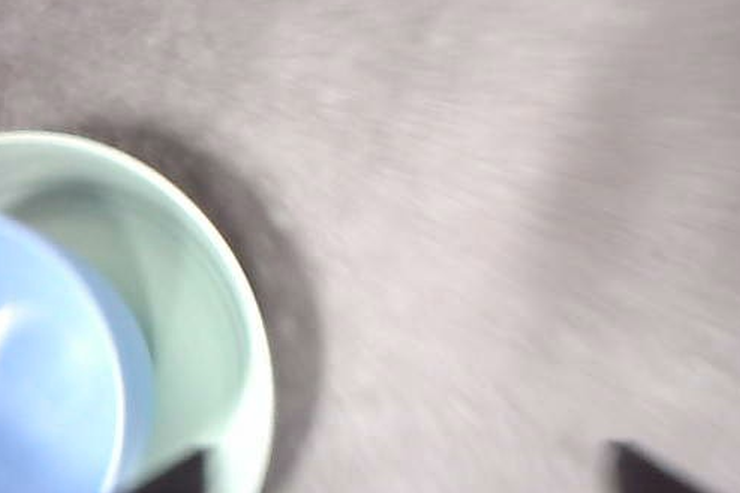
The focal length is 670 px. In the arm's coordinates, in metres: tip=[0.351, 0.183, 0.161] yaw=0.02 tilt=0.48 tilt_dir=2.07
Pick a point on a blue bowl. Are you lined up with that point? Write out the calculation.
Blue bowl: at (38, 387)
Going straight down, the gripper lands at: (495, 399)
Error right in the image ≈ -0.184 m
Error up in the image ≈ 0.002 m
Image right, in the arm's axes = (cos(yaw), sin(yaw)) = (cos(0.02), sin(0.02)) = (1.000, 0.020)
Image up, in the arm's axes = (-sin(yaw), cos(yaw)) = (-0.020, 1.000)
Move = error right · image right + error up · image up = -0.184 · (1.000, 0.020) + 0.002 · (-0.020, 1.000) = (-0.184, -0.002) m
Goal = tip + move = (0.351, 0.183) + (-0.184, -0.002) = (0.167, 0.181) m
Length of the move = √((-0.184)² + (-0.002)²) = 0.184 m
Lined up (within 0.02 m)? 0.184 ≥ 0.02, so no
